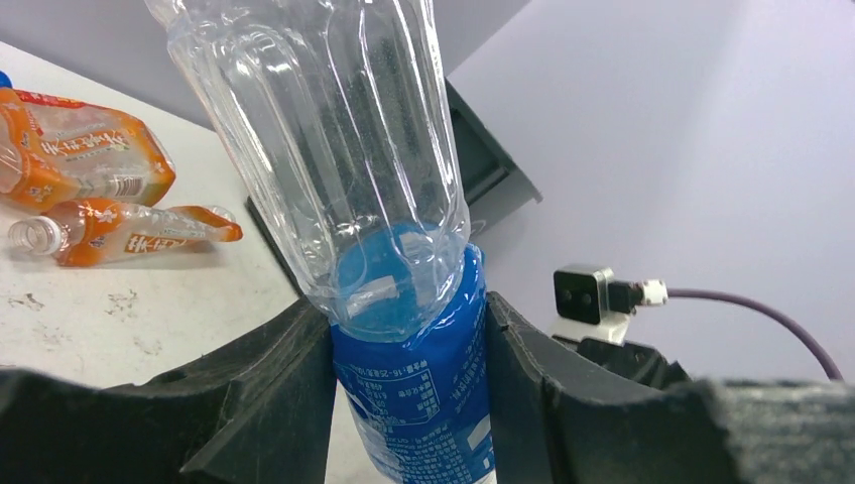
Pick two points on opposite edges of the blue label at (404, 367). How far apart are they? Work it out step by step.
True size ≈ 4.1 cm
Opposite edges: (336, 371), (485, 363)
Size in pixels = √((485 − 336)² + (371 − 363)²) = 149 px
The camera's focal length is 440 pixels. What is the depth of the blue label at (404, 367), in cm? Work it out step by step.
Depth = focal length × true size ÷ size in pixels = 440 × 4.1 ÷ 149 = 12.1 cm
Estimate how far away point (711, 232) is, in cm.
70.0
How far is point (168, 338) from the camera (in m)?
0.41
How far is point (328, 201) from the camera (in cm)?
9.7
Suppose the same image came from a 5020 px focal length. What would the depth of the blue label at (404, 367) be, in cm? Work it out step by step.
Depth = focal length × true size ÷ size in pixels = 5020 × 4.1 ÷ 149 = 138.1 cm
